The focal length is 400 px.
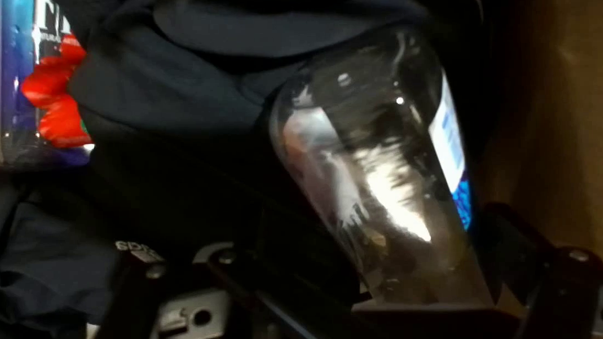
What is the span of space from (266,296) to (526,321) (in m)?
0.06

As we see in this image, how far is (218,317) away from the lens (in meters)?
0.11

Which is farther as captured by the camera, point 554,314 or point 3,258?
point 3,258

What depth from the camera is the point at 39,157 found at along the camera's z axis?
20.8cm

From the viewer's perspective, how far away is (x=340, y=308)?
8.7cm

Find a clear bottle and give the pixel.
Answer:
[378, 167]

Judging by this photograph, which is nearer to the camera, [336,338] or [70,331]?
[336,338]

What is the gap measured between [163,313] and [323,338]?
0.135 ft

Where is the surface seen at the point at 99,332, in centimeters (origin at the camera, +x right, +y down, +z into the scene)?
(-4.3, 3.5, 8.5)

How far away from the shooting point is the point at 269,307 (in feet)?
0.29

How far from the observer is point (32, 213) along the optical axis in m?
0.20

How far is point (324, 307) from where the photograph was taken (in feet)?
0.29

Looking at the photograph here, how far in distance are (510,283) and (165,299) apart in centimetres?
11.4

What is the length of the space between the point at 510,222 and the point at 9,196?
0.768 ft

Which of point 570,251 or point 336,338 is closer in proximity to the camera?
point 336,338

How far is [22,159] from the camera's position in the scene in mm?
208

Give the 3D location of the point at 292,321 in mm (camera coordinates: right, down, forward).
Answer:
(-2, 32, 83)

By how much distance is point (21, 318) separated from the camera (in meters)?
0.20
